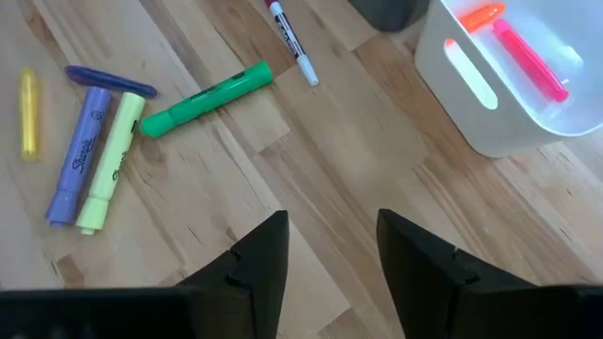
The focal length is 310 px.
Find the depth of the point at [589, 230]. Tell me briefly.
The camera sees the point at [589, 230] at a depth of 0.241 m.
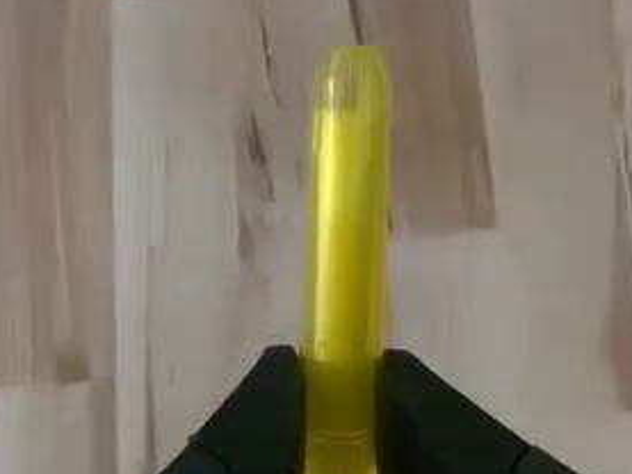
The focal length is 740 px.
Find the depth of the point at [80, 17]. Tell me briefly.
The camera sees the point at [80, 17] at a depth of 0.279 m.
